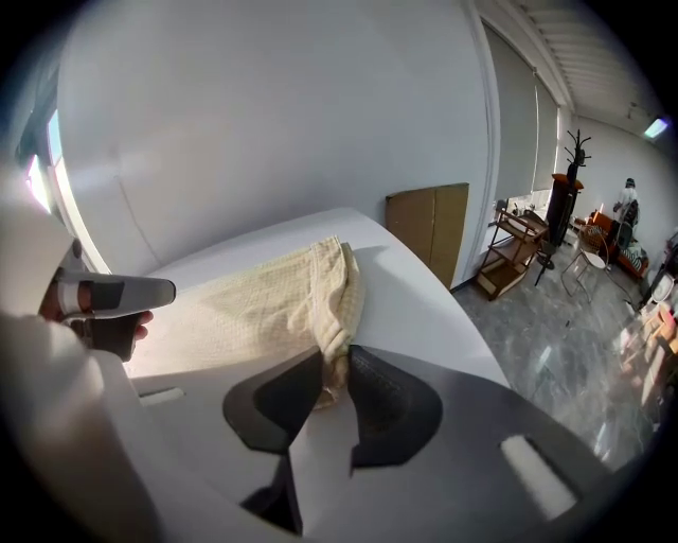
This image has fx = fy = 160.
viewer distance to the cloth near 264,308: 6.5 inches
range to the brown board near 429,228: 30.8 inches
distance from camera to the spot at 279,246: 13.2 inches
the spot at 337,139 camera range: 18.9 inches
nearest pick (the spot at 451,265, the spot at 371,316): The spot at 371,316
